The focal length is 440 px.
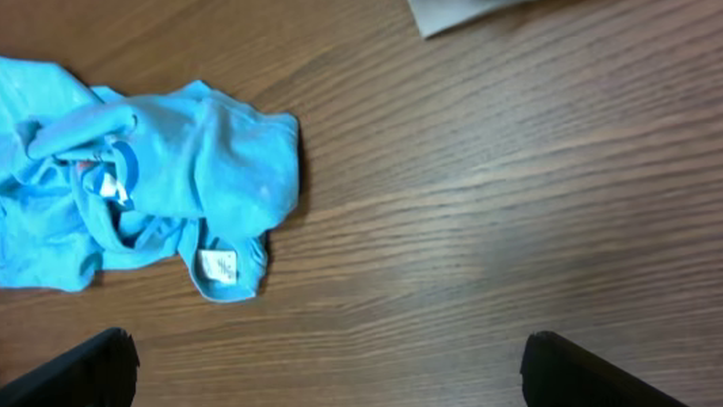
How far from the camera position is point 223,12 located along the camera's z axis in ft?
1.22

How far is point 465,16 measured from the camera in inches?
11.29

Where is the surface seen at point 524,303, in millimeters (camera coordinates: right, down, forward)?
(105, 65, 295)

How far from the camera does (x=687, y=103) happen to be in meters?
0.26

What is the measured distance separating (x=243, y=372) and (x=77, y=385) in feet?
1.05

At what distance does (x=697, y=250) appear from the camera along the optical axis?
264mm

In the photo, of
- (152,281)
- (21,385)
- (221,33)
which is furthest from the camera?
(152,281)

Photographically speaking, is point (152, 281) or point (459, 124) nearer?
point (459, 124)

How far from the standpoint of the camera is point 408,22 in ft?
1.04

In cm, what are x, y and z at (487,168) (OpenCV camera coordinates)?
(8.4, -2.3, 30.1)

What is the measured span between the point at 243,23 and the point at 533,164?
0.26 metres

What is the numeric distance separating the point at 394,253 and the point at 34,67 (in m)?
0.39

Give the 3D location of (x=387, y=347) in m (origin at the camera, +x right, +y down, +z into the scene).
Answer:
(0.018, 0.105, 0.326)

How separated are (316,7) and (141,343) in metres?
0.34

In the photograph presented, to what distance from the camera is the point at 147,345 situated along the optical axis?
0.40m

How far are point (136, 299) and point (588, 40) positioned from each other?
42.5 cm

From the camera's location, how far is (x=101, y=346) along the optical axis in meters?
0.08

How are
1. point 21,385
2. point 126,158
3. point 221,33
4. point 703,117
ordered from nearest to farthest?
point 21,385 < point 703,117 < point 126,158 < point 221,33

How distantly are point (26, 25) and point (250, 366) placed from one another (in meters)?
0.45

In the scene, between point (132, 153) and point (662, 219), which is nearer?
point (662, 219)

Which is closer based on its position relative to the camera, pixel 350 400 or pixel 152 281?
pixel 350 400

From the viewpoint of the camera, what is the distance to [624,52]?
0.899 feet

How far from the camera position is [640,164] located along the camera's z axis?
27.2 centimetres
